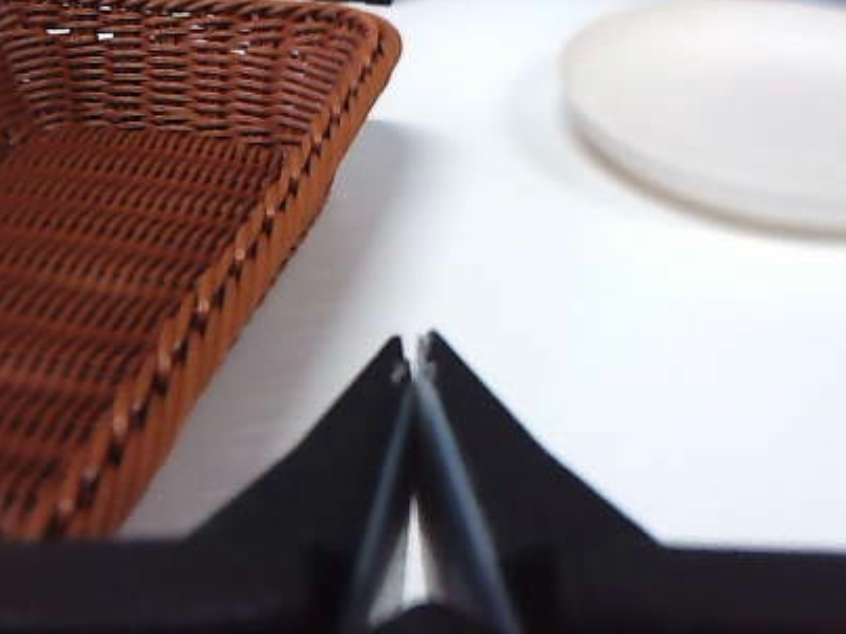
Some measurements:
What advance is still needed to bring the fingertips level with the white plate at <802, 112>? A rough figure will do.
0.32 m
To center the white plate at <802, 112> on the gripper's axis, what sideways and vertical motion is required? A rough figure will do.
Right by 0.18 m, down by 0.06 m
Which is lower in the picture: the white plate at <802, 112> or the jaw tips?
The jaw tips
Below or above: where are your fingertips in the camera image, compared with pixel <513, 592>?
Above
